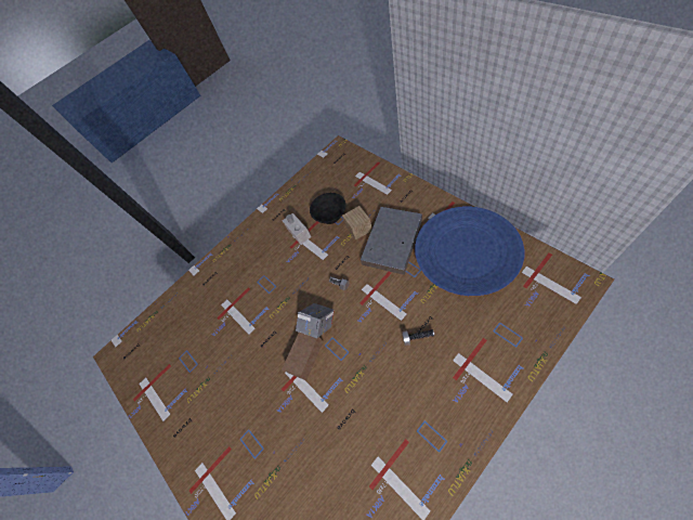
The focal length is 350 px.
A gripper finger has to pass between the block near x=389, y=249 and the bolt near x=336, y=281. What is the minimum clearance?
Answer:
55 millimetres.
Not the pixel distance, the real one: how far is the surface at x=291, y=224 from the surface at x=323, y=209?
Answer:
107 millimetres.
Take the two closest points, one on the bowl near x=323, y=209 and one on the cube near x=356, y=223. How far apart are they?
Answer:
11 millimetres.
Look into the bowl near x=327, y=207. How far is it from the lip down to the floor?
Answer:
33 millimetres.
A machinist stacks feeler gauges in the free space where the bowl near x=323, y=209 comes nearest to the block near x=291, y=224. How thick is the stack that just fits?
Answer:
31 millimetres.
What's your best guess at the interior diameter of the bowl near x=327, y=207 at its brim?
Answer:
94 millimetres.
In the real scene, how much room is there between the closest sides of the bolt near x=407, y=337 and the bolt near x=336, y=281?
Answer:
172 millimetres.
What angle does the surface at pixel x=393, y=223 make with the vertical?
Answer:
90°.
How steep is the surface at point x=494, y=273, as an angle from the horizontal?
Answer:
16°.
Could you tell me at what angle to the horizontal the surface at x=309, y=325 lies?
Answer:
40°.
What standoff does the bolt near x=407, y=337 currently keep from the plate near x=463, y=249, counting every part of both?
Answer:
94 millimetres.
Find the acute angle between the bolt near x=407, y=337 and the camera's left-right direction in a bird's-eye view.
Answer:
8°.
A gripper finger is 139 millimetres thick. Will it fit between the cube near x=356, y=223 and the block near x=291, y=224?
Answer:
No.
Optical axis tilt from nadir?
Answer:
31°.
